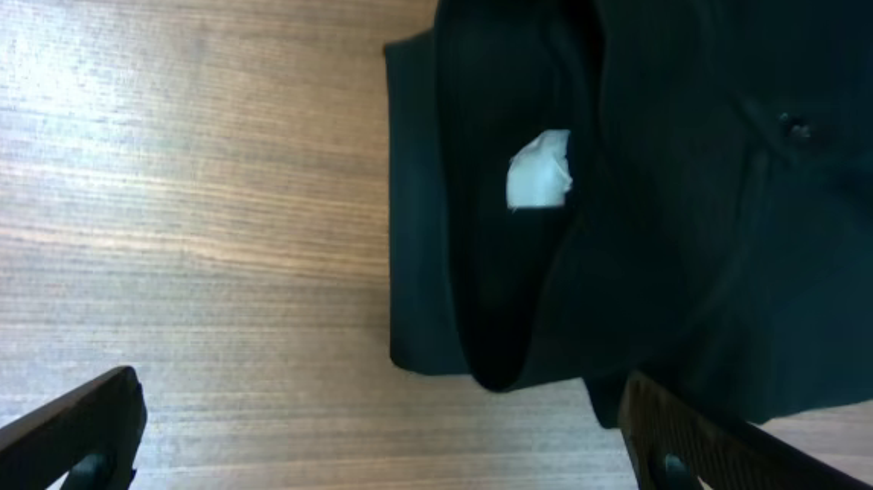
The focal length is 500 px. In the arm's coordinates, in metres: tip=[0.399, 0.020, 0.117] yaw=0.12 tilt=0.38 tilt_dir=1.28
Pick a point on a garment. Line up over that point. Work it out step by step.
Garment: pixel (678, 49)
Spot straight below the gripper: (338, 260)
Offset right in the image ≈ 0.159 m
Offset up in the image ≈ 0.099 m
Image right, in the arm's axes = (cos(yaw), sin(yaw)) = (cos(0.12), sin(0.12)) = (0.993, 0.120)
Image up, in the arm's axes = (-sin(yaw), cos(yaw)) = (-0.120, 0.993)
Move = offset right * image right + offset up * image up = 0.159 * (0.993, 0.120) + 0.099 * (-0.120, 0.993) = (0.146, 0.117) m
Goal = tip + move = (0.399, 0.020) + (0.146, 0.117) = (0.545, 0.137) m
Length of the move = sqrt(0.146^2 + 0.117^2) = 0.187 m
Lined up before the move (within 0.02 m)? 0.187 >= 0.02, so no
